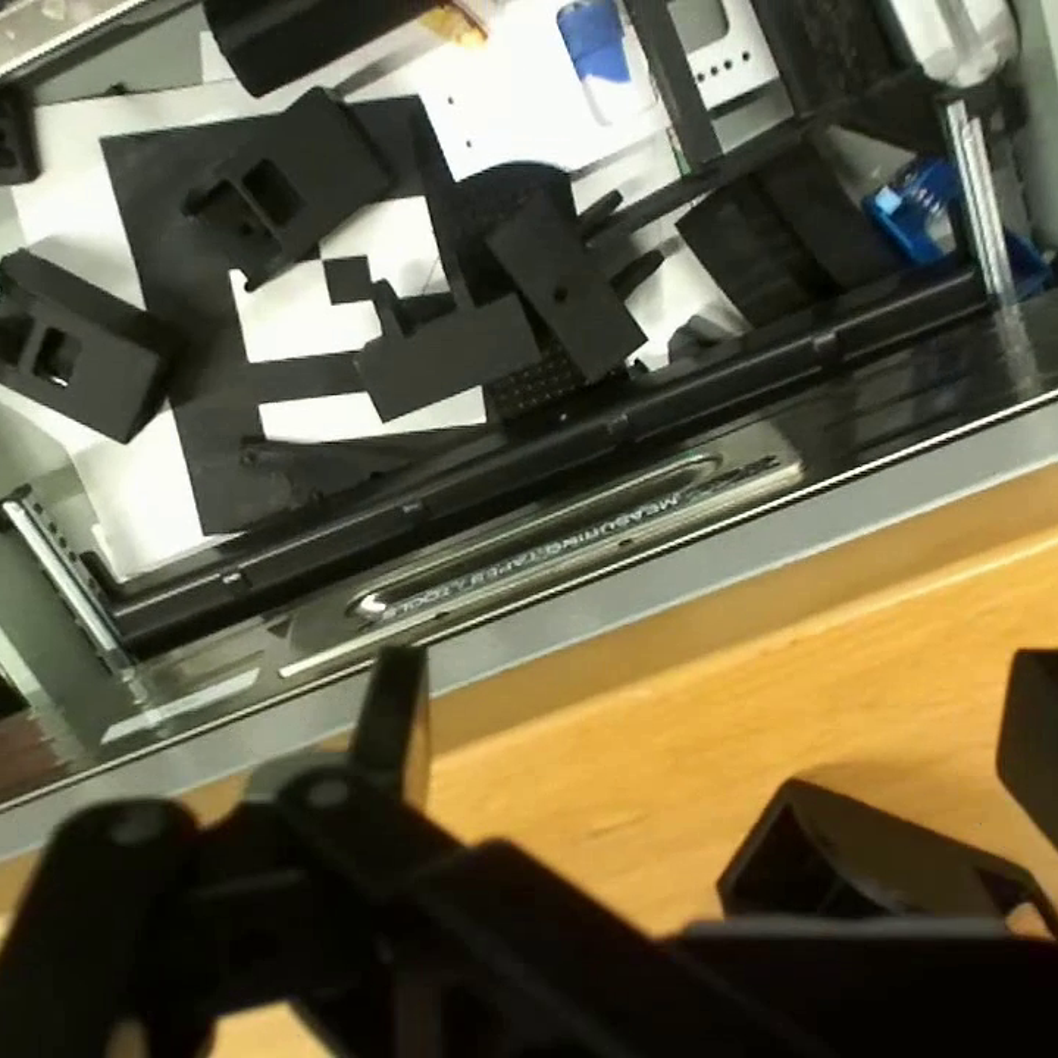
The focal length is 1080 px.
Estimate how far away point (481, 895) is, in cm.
9.1
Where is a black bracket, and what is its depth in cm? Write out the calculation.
Pixel: (71, 347)
Edge pixels: (45, 404), (102, 290)
Apparent size = √((102 − 45)² + (404 − 290)²) = 127 px
Physical size ≈ 5.5 cm
Distance = focal length × physical size ÷ apparent size = 1080 × 5.5 ÷ 127 = 46.8 cm
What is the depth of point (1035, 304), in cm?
41.5
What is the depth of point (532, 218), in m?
0.437
